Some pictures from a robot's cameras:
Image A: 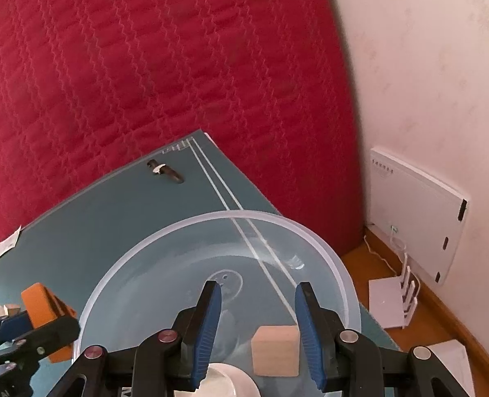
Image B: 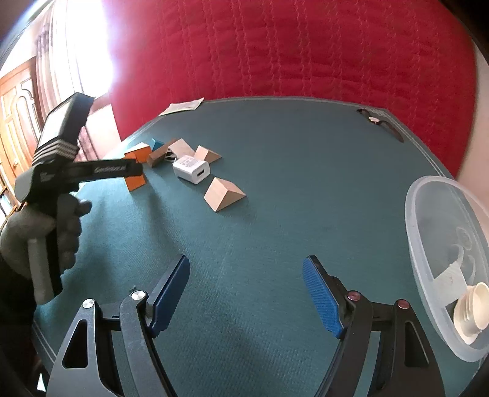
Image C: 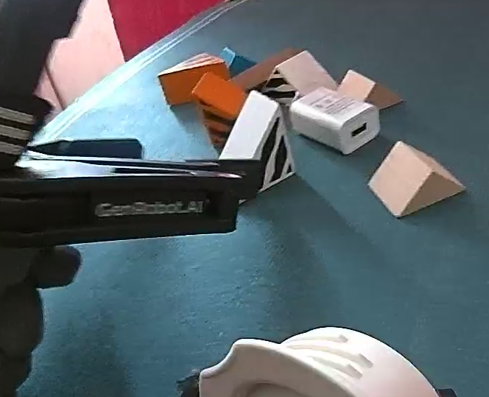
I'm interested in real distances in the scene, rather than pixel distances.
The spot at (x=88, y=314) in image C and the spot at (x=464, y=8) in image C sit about 16.8 inches from each other.
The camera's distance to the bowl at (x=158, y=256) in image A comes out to 9.3 inches.
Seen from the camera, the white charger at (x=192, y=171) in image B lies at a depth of 8.5 inches.
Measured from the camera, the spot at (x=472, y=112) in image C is 9.7 inches away.
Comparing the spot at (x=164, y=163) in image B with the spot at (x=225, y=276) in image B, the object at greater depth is the spot at (x=164, y=163) in image B.
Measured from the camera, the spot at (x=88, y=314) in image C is 8.1 inches away.
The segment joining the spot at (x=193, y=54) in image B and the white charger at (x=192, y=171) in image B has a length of 22.6 inches.
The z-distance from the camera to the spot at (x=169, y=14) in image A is 19.6 inches.
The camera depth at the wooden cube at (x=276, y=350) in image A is 5.3 inches.
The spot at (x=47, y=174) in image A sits 22.0 inches from the camera.
